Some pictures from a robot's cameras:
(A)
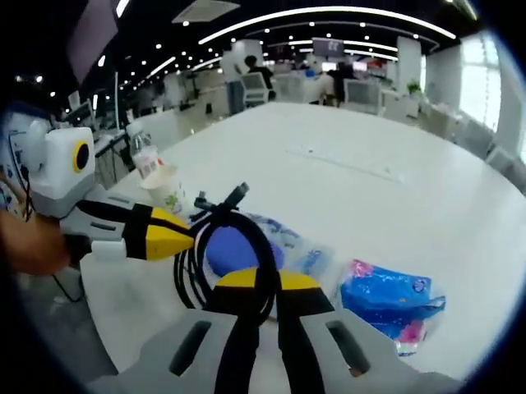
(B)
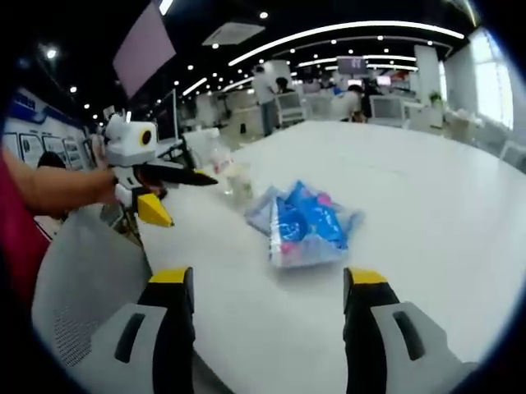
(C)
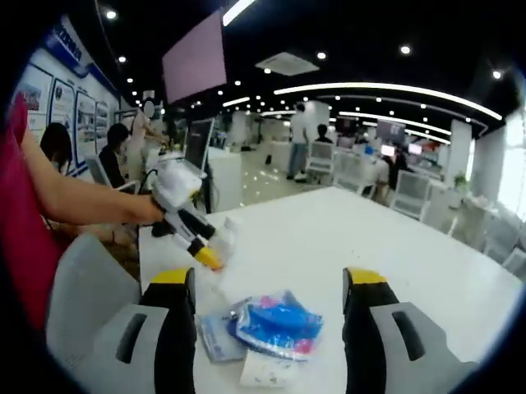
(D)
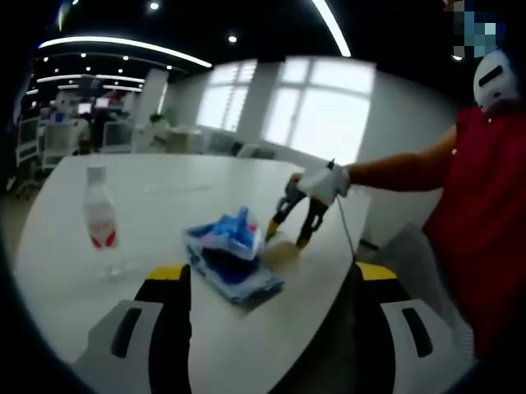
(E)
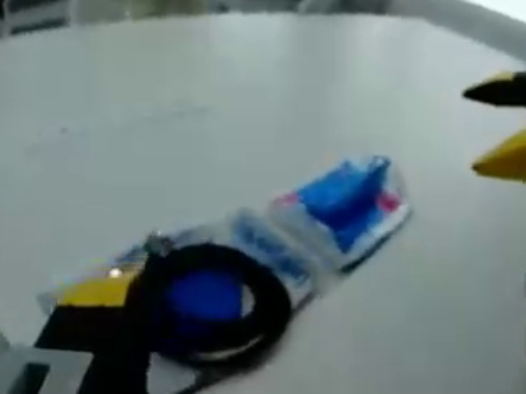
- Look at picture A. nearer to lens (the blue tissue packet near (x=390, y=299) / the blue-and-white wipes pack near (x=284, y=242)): the blue tissue packet
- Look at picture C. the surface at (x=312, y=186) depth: 135.7 inches
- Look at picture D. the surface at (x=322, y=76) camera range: 91.7 inches
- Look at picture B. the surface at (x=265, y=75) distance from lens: 120.7 inches
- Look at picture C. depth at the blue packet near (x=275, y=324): 9.0 inches
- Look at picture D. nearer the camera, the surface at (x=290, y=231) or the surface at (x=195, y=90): the surface at (x=290, y=231)
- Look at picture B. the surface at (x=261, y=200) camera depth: 14.8 inches
